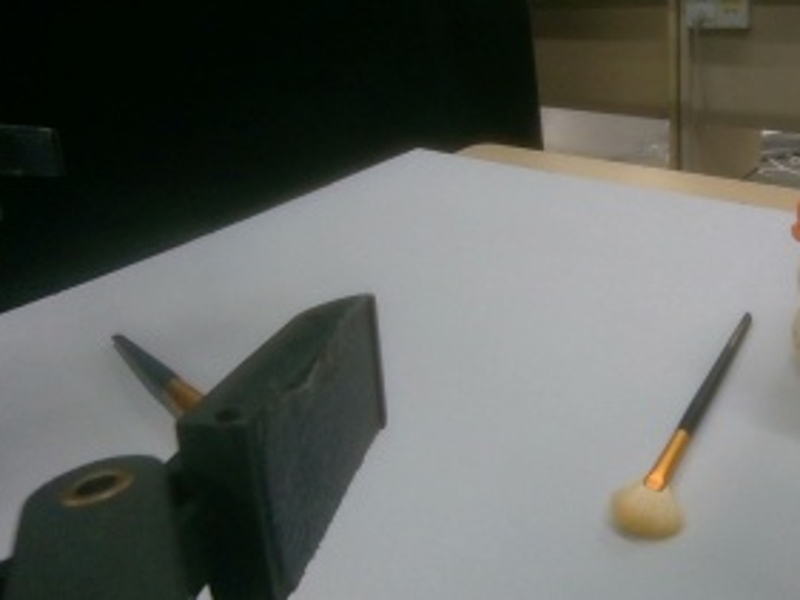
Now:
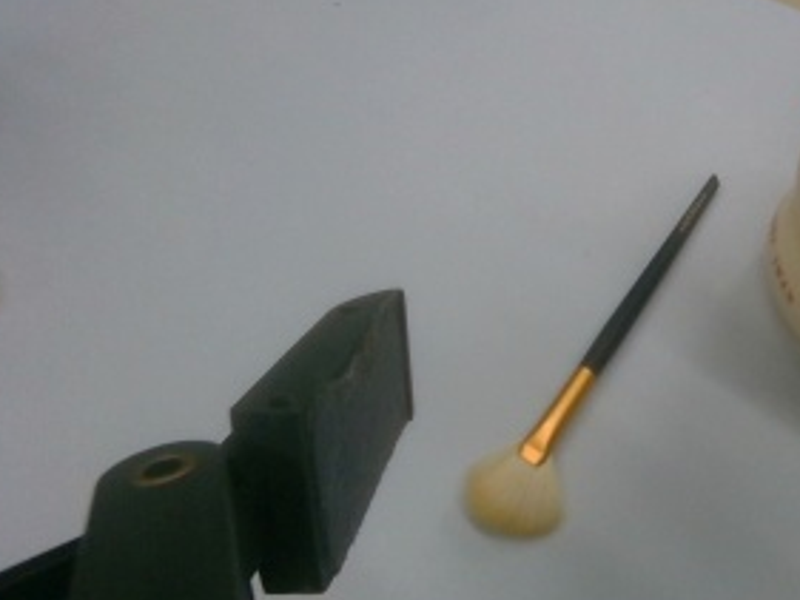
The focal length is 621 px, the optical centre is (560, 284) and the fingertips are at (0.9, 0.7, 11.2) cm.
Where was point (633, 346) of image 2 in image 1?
[714, 417]
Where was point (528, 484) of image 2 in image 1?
[655, 503]
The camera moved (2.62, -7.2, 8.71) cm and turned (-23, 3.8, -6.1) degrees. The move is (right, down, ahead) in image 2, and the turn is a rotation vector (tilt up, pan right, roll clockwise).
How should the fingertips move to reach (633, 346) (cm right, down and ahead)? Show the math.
In image 1: (714, 417)
Lens distortion: small
Without the rotation = (714, 417) rotated by (23, -3.8, 6.1) degrees = (668, 178)
Shift in y = 178 - 346 = -168 px
Pixels from centre = 178 - 284 = -106 px
Depth = (focal length * move down - pixels from centre * move ahead) / shift = (621 * (-7.2) - (-106) * 8.71) / (-168) = (-4471.2 - (-923.26)) / (-168) = -3547.94 / (-168) = 21.1 cm
Right of the camera = (x - centre x) * depth / focal length = (633 - 560) * 21.1 / 621 = 2.5 cm
Down from the camera = (y - centre y) * depth / focal length = (346 - 284) * 21.1 / 621 = 2.1 cm
Offset = (right, down, depth) - fingertips = (2.5, 2.1, 21.1) - (0.9, 0.7, 11.2) = (1.6, 1.4, 9.9) cm
Between the fingers? no
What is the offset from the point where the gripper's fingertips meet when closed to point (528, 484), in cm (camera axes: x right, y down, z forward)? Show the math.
In image 1: (655, 503)
Lens distortion: small
Without the rotation = (655, 503) rotated by (23, -3.8, 6.1) degrees = (599, 251)
Shift in y = 251 - 484 = -233 px
Pixels from centre = 251 - 284 = -33 px
Depth = (focal length * move down - pixels from centre * move ahead) / shift = (621 * (-7.2) - (-33) * 8.71) / (-233) = (-4471.2 - (-287.43)) / (-233) = -4183.77 / (-233) = 18.0 cm
Right of the camera = (x - centre x) * depth / focal length = (528 - 560) * 18.0 / 621 = -0.9 cm
Down from the camera = (y - centre y) * depth / focal length = (484 - 284) * 18.0 / 621 = 5.8 cm
Offset = (right, down, depth) - fingertips = (-0.9, 5.8, 18.0) - (0.9, 0.7, 11.2) = (-1.8, 5.1, 6.8) cm
Between the fingers? no
